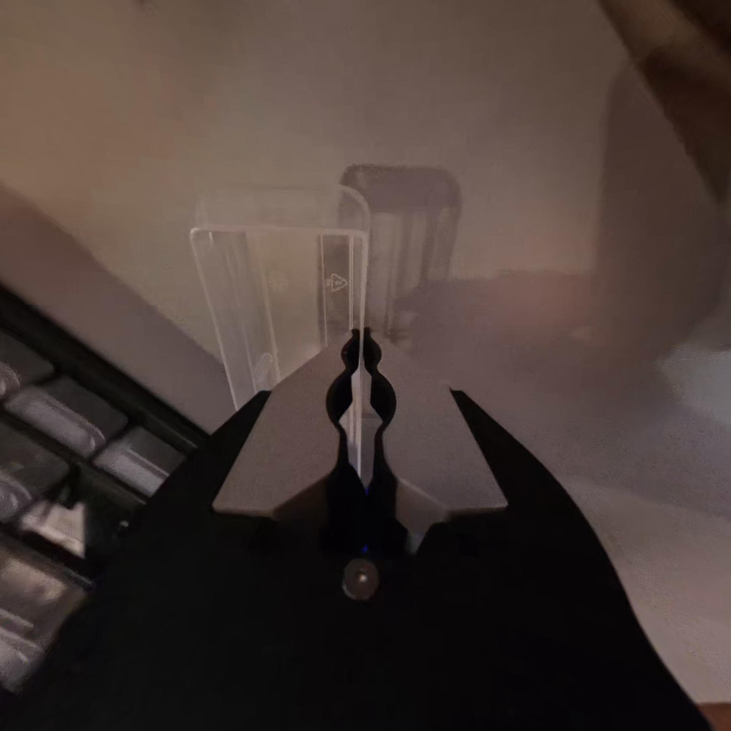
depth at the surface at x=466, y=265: 16.0 cm.
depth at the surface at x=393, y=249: 16.3 cm.
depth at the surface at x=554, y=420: 19.6 cm.
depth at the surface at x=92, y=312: 22.1 cm.
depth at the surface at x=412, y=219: 15.4 cm.
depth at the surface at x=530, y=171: 13.6 cm.
